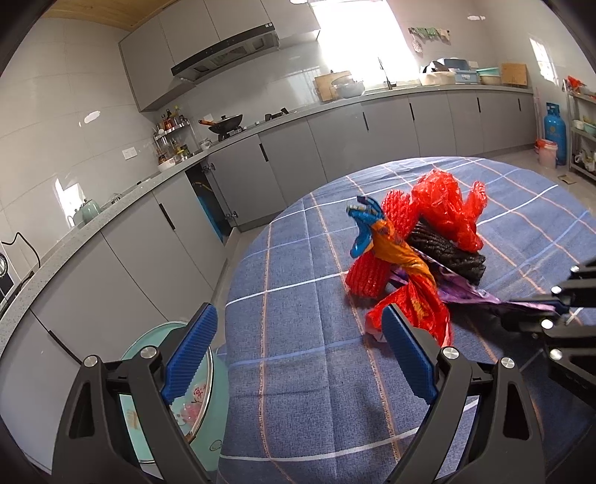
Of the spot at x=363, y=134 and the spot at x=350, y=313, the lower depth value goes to the spot at x=350, y=313.
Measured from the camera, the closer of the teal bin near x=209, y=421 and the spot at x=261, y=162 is the teal bin near x=209, y=421.
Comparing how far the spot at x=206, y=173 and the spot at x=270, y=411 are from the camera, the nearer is the spot at x=270, y=411.
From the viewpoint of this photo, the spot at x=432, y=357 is 0.066 m away.
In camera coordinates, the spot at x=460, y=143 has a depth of 1.576 m.
